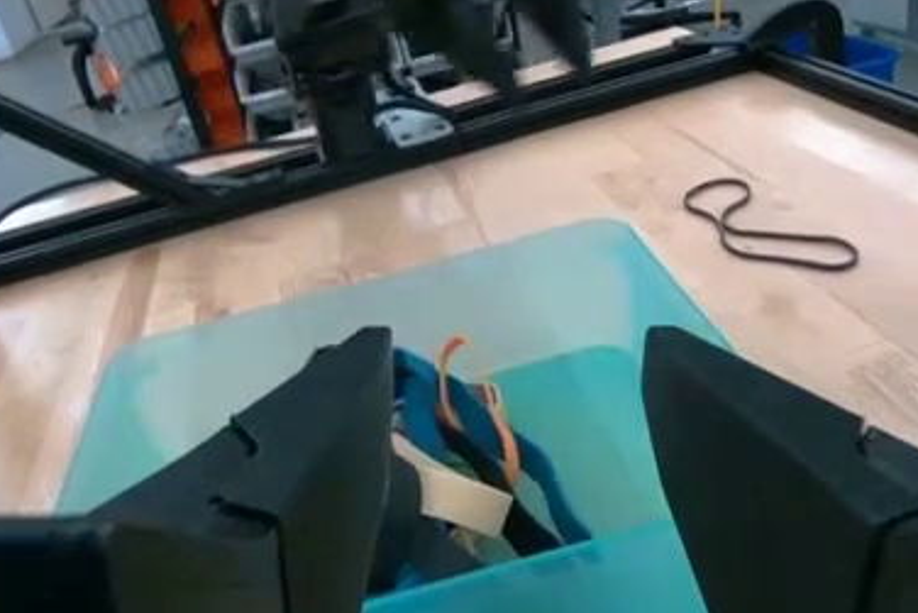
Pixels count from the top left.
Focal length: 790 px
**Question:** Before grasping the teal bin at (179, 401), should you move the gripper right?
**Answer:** no

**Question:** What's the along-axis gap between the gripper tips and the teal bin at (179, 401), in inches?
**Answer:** Close to 8.6 inches.

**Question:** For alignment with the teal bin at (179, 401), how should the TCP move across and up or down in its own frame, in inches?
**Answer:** The gripper should go 5.2 inches to the left and 6.0 inches down.

